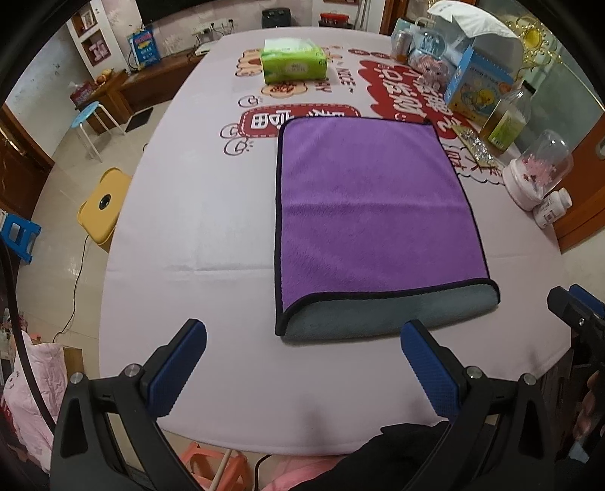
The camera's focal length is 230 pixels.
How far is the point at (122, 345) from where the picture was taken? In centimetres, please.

22.7

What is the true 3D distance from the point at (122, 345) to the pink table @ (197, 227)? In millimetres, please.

197

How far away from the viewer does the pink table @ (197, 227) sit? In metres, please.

0.281

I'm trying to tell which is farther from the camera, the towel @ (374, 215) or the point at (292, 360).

towel @ (374, 215)

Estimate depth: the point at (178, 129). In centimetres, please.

35.0

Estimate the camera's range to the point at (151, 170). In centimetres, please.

31.8

